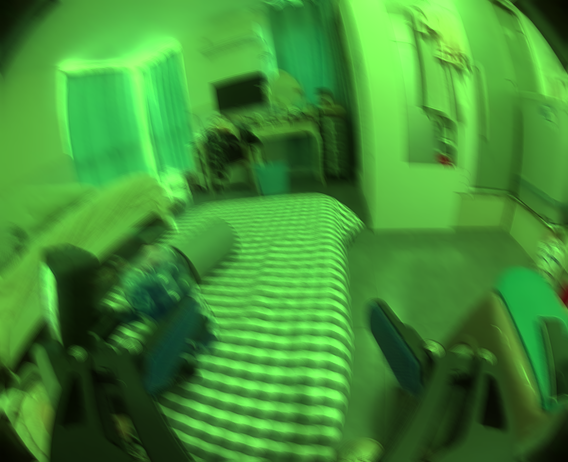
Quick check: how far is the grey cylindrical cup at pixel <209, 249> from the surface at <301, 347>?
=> ~190 mm
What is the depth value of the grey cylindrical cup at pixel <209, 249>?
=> ~309 mm
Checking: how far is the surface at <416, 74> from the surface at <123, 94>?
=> ~3806 mm
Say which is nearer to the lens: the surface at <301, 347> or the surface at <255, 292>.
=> the surface at <301, 347>
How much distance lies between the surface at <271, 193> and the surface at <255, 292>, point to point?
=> ~1903 mm
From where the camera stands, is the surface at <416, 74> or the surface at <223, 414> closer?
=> the surface at <223, 414>
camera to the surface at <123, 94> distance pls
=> ~2172 mm
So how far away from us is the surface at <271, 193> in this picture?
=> ~2111 mm
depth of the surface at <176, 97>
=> ~2558 mm
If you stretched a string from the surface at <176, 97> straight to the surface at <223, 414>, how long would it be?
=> ~3729 mm
